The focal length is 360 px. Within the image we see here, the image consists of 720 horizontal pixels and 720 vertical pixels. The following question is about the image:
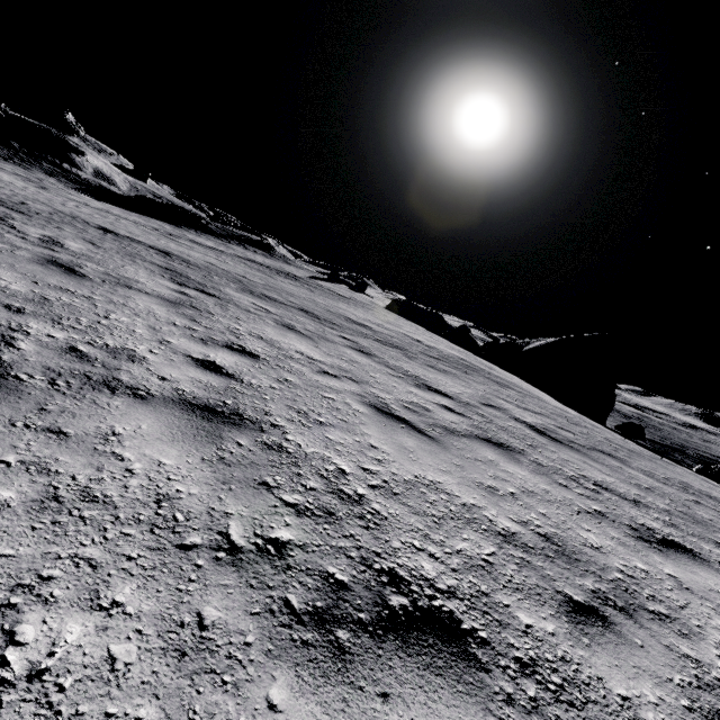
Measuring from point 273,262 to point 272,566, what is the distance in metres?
33.9

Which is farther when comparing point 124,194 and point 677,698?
point 124,194

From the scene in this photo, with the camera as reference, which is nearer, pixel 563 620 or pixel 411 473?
pixel 563 620

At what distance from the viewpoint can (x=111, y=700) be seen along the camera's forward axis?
112 cm

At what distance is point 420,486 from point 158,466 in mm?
2112

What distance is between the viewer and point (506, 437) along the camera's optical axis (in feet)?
19.8

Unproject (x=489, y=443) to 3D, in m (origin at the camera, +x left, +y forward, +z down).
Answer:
(-1.92, 5.32, 1.24)

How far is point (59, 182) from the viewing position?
111 ft

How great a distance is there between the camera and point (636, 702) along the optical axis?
6.10 feet

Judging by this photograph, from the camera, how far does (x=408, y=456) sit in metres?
3.79

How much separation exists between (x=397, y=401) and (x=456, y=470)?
195cm

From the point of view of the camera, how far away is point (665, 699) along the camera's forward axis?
1.95m

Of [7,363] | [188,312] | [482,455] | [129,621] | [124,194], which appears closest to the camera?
[129,621]

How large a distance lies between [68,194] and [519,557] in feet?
106

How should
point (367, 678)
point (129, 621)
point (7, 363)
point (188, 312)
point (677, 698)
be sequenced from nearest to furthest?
point (129, 621) < point (367, 678) < point (677, 698) < point (7, 363) < point (188, 312)

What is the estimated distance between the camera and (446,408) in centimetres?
636

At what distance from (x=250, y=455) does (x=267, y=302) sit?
8.76 meters

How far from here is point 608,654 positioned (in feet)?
6.94

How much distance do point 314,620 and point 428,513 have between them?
143 centimetres

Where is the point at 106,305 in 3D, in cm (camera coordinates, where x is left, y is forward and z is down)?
(337, 478, -72)

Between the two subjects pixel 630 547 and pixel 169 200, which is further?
pixel 169 200

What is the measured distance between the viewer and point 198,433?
2.70 metres

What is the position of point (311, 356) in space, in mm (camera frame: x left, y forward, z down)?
(871, 6406, -70)
